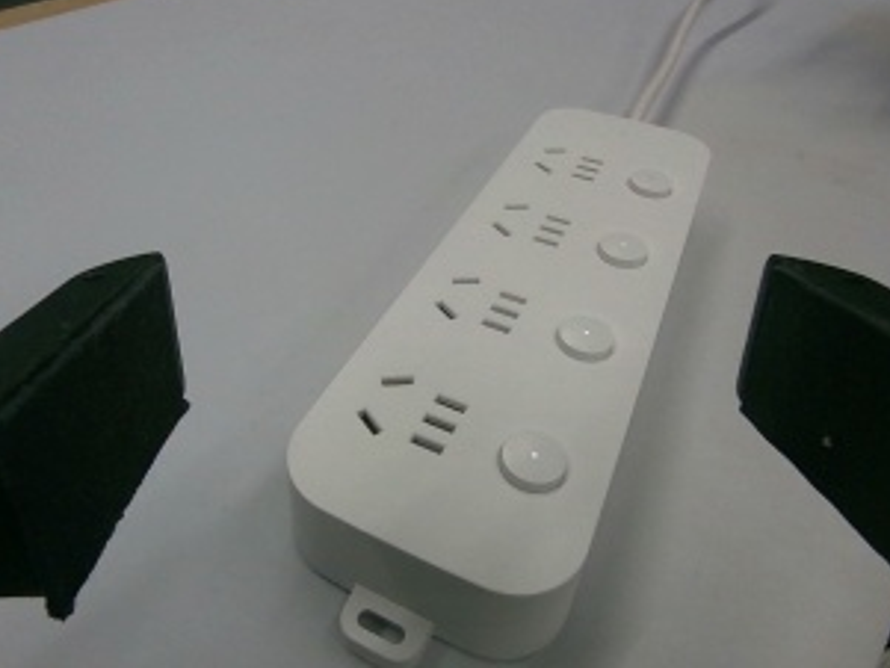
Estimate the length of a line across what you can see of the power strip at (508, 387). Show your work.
Actual span: about 6.8 cm
Edge pixels: (364, 343), (629, 425)
Apparent span = sqrt((629 - 364)^2 + (425 - 343)^2) = 277 px
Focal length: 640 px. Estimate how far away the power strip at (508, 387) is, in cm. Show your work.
Depth = focal length * actual span / apparent span = 640 * 6.8 / 277 = 15.7 cm
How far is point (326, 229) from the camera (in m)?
0.26
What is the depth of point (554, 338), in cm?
17.0
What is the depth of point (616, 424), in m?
0.15
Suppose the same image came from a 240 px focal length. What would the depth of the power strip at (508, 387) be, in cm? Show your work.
Depth = focal length * actual span / apparent span = 240 * 6.8 / 277 = 5.9 cm
